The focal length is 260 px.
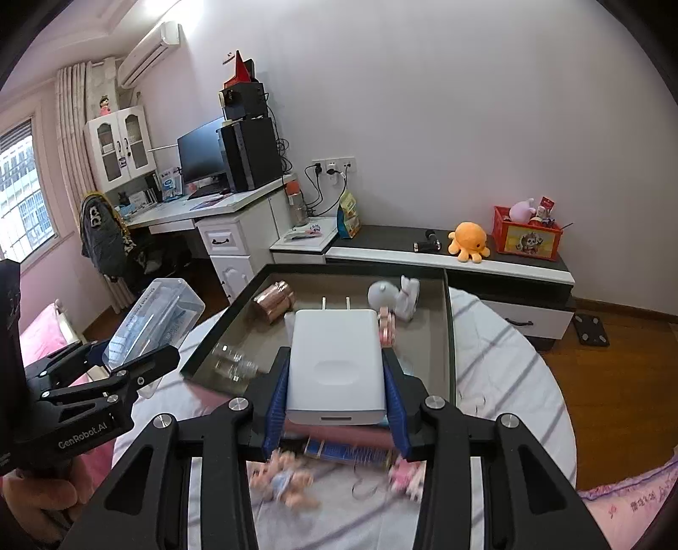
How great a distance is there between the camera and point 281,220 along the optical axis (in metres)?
1.354

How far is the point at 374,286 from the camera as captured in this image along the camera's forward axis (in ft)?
1.120

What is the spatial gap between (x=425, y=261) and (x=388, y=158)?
571mm

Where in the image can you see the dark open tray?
(446, 323)

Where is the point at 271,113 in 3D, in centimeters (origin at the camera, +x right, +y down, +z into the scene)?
(-35.2, -100.1, 120.5)

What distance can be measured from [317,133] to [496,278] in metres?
1.132

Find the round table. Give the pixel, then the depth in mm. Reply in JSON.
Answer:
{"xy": [508, 338], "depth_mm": 278}

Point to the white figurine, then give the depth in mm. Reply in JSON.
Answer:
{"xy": [393, 298], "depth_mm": 332}

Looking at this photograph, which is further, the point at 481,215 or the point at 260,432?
the point at 481,215

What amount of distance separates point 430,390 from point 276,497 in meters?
0.183

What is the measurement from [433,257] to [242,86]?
1.229 metres

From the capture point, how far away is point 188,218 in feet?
3.816

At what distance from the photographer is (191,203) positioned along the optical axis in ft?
4.517

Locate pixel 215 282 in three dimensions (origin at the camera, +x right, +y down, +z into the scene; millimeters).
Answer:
(-956, -62, 1966)

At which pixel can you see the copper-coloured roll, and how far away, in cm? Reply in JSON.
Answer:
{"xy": [274, 301], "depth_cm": 36.0}

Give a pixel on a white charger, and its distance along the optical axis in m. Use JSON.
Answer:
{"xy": [336, 360], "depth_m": 0.107}

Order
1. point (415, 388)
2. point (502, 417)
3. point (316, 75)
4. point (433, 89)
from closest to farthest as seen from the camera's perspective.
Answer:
point (502, 417) < point (415, 388) < point (433, 89) < point (316, 75)

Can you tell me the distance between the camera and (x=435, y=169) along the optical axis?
111.8cm

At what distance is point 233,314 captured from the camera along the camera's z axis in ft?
1.110

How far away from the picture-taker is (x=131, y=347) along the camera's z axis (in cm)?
13.6

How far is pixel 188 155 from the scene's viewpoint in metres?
1.399

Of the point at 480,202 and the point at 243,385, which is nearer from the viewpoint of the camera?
the point at 243,385
